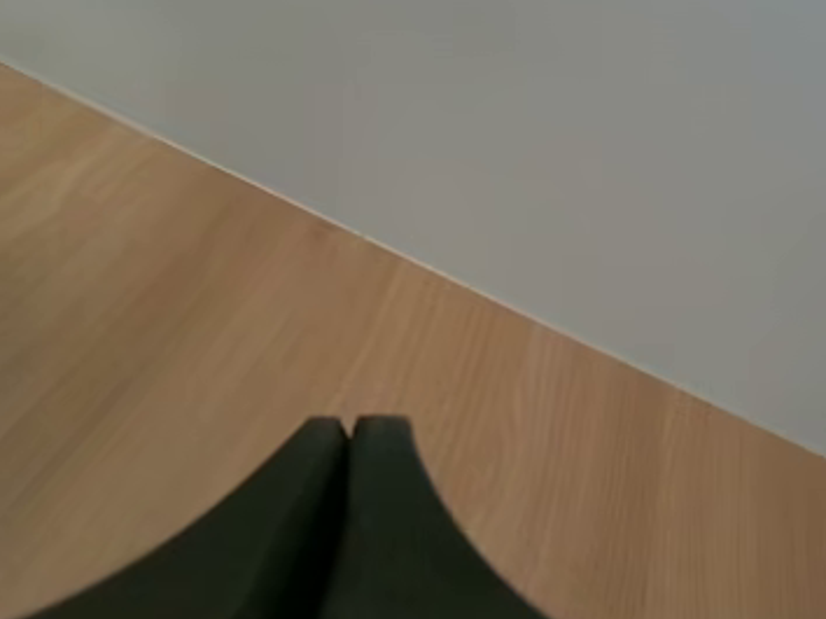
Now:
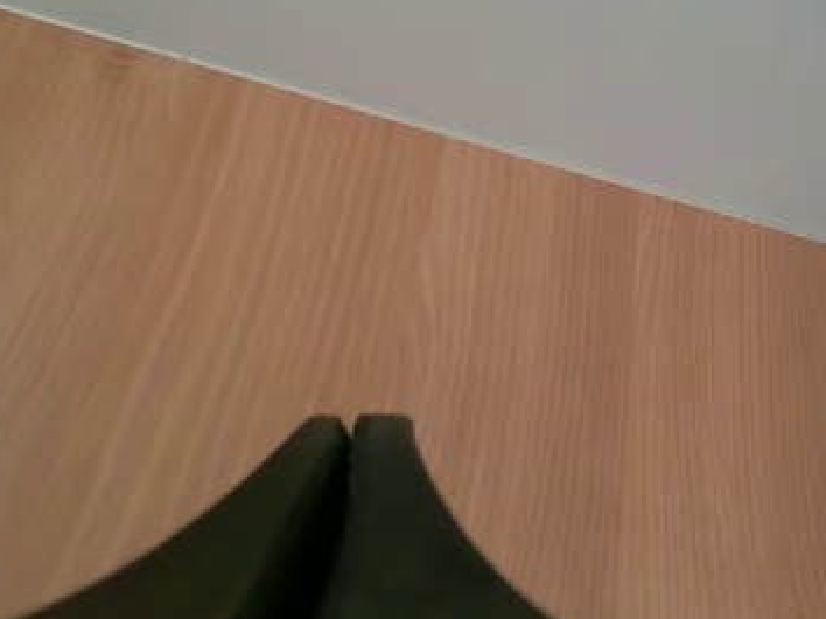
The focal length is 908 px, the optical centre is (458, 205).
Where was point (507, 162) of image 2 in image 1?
[576, 347]
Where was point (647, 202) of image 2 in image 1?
[674, 393]
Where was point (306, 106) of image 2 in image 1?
[441, 283]
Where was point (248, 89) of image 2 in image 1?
[403, 265]
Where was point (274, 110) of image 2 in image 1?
[419, 282]
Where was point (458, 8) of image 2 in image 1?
[564, 226]
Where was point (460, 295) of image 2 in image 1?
[539, 423]
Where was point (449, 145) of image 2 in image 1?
[536, 328]
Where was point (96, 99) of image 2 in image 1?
[304, 250]
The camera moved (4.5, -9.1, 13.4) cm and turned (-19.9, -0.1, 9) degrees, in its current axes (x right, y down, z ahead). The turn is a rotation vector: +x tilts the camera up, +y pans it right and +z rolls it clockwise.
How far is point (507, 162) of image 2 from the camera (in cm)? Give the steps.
Match in image 1: (576, 347)
Lens distortion: small
Without the rotation = (576, 347) rotated by (19.9, 0.1, -9) degrees = (575, 9)
Parallax in y = 9 - 162 = -153 px
Pixels from centre = 9 - 205 = -196 px
Depth = (focal length · move down - pixels from centre · move ahead) / parallax = (908 · (-9.1) - (-196) · 13.4) / (-153) = (-8262.8 - (-2626.4)) / (-153) = -5636.4 / (-153) = 36.8 cm
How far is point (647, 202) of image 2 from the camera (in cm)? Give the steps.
Match in image 1: (674, 393)
Lens distortion: small
Without the rotation = (674, 393) rotated by (19.9, 0.1, -9) degrees = (677, 39)
Parallax in y = 39 - 202 = -163 px
Pixels from centre = 39 - 205 = -166 px
Depth = (focal length · move down - pixels from centre · move ahead) / parallax = (908 · (-9.1) - (-166) · 13.4) / (-163) = (-8262.8 - (-2224.4)) / (-163) = -6038.4 / (-163) = 37.0 cm
